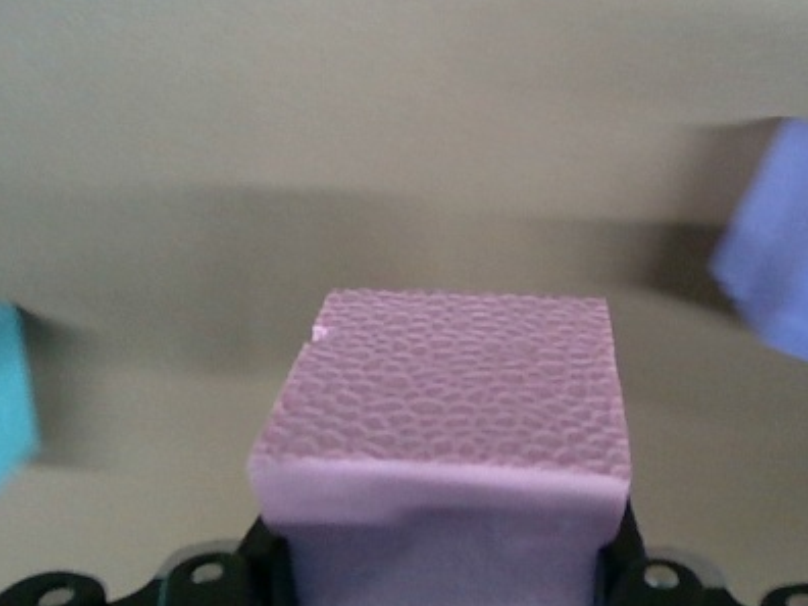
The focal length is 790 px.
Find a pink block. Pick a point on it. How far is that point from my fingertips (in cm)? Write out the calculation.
Where the fingertips would meet: pixel (454, 530), depth ~ 16.4 cm
Pink block: pixel (441, 458), depth ~ 12.0 cm
Ahead = object depth - fingertip depth = 12.0 - 16.4 = -4.4 cm
Right of the fingertips ~ 0.1 cm
Down from the fingertips ~ -2.8 cm
Distance = sqrt(ahead**2 + right**2 + down**2) = sqrt((-4.4)**2 + 0.1**2 + (-2.8)**2) = 5.2 cm
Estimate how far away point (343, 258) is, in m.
0.284
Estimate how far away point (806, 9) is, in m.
0.255
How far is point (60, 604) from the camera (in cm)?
10.4
